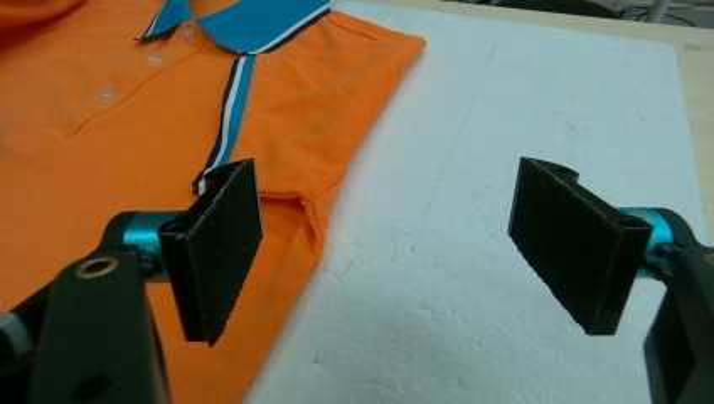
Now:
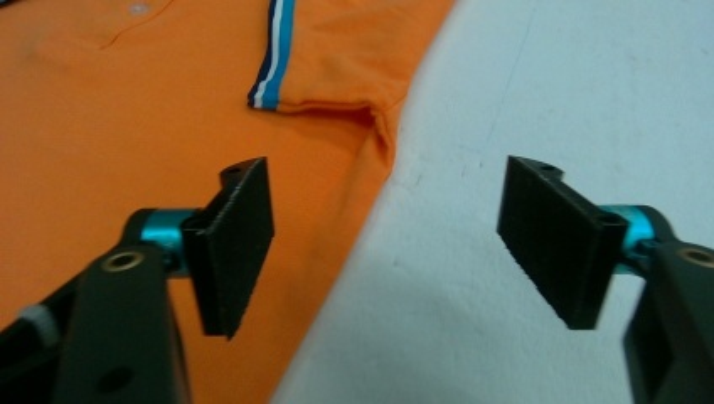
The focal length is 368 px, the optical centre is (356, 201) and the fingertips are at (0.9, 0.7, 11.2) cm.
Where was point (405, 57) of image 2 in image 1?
[344, 141]
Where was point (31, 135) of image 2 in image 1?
out of view
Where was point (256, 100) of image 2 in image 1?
[200, 187]
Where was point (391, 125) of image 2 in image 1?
[321, 214]
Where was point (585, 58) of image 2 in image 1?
[525, 128]
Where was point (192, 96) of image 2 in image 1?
[143, 184]
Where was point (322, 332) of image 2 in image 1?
out of view
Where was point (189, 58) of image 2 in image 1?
[146, 144]
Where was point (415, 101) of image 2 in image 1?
[350, 186]
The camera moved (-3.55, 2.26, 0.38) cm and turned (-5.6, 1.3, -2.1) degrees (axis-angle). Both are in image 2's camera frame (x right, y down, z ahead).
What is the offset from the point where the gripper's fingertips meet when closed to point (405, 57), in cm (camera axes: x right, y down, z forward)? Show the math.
Match in image 1: (344, 141)
Lens distortion: small
Without the rotation = (344, 141) rotated by (5.6, -1.3, 2.1) degrees = (338, 103)
Parallax in x = 338 − 405 = -67 px
Pixels from centre = 338 − 356 = -18 px
Depth = (focal length × move right − pixels from centre × move ahead) ÷ parallax = (368 × (-3.55) − (-18) × 0.38) ÷ (-67) = (-1306.4 − (-6.84)) ÷ (-67) = -1299.56 ÷ (-67) = 19.4 cm
Right of the camera = (x − centre x) × depth ÷ focal length = (405 − 356) × 19.4 ÷ 368 = 2.6 cm
Down from the camera = (y − centre y) × depth ÷ focal length = (57 − 201) × 19.4 ÷ 368 = -7.6 cm
From the fingertips = (right, down, depth) − fingertips = (2.6, -7.6, 19.4) − (0.9, 0.7, 11.2) = (1.7, -8.3, 8.2) cm
If I closed now, would that point be between the fingertips? no
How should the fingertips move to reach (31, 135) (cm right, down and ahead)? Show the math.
Match in image 1: out of view, so can't triangulate
Depth ≈ 18.1 cm
Right of the camera ≈ -16.2 cm
Down from the camera ≈ -3.3 cm
From the fingertips = (right, down, depth) − fingertips = (-16.2, -3.3, 18.1) − (0.9, 0.7, 11.2) = (-17.1, -4.0, 6.9) cm
If I closed now, would that point be between the fingertips? no
